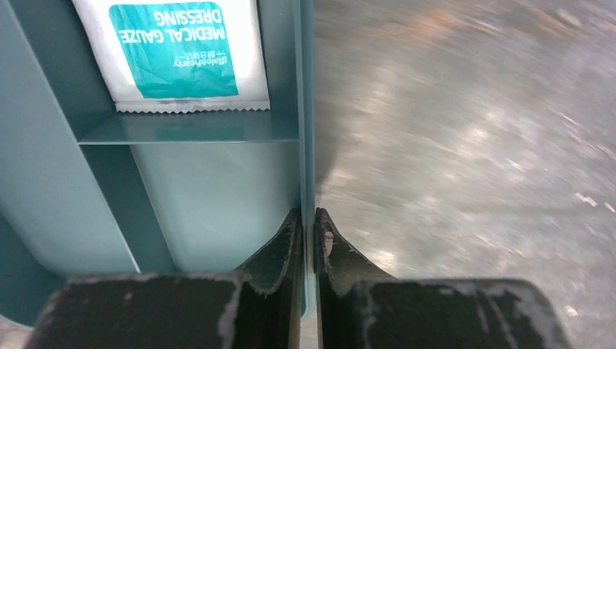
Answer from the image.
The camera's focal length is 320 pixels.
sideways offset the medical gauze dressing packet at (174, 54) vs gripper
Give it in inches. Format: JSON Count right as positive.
{"right_in": -1.9}
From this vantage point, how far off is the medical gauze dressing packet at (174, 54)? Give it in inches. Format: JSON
{"value_in": 4.5}
